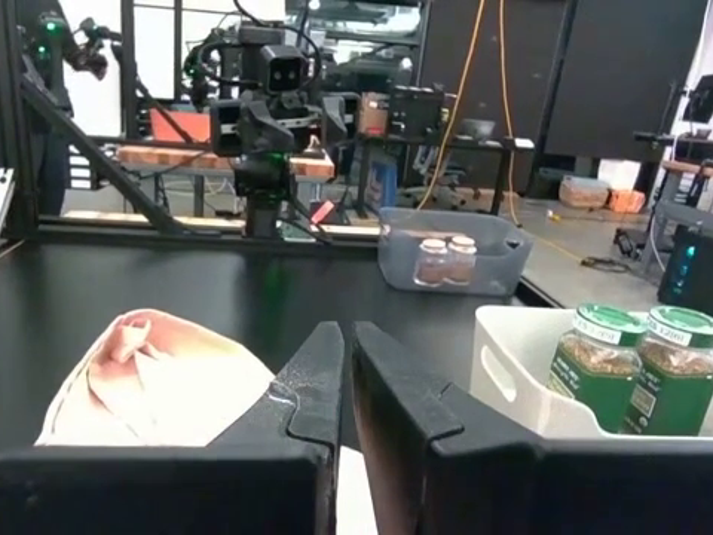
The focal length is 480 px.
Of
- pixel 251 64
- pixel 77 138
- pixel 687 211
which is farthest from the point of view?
pixel 687 211

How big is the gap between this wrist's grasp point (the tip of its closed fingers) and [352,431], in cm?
28.3

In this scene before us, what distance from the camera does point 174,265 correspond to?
659 millimetres

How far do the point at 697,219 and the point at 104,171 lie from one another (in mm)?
3630

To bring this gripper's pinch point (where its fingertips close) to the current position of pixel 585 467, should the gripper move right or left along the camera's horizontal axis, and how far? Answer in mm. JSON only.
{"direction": "right", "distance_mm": 17}

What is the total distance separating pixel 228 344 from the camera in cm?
41.6

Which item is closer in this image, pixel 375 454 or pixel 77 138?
pixel 375 454

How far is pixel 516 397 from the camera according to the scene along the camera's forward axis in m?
0.337

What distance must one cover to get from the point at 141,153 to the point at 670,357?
166.7 cm

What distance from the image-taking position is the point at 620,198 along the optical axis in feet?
17.281

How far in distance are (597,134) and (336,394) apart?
5.655 metres

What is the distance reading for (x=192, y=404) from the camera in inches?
13.13

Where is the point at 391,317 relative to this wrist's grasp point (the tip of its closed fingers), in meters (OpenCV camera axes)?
(0.040, 0.042, 0.472)

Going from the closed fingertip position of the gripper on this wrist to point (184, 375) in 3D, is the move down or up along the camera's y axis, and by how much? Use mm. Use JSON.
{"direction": "down", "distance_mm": 65}

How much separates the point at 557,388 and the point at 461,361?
13.5 cm

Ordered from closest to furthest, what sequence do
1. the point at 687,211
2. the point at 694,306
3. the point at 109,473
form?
the point at 109,473 → the point at 694,306 → the point at 687,211

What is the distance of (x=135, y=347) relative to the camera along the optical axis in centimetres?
36.9

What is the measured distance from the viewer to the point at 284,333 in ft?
1.664

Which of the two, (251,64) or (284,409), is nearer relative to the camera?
(284,409)

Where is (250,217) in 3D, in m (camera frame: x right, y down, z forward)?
(-0.168, -0.078, 0.746)

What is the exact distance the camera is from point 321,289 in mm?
639

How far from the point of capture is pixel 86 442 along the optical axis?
1.004 feet

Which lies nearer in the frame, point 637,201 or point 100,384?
point 100,384

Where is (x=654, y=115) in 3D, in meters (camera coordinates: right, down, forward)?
(2.858, -1.472, 4.916)

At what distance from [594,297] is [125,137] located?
2795 mm

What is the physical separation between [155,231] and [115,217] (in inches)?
4.70

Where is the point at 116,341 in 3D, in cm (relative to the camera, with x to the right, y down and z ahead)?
(-19.0, 5.8, 36.5)
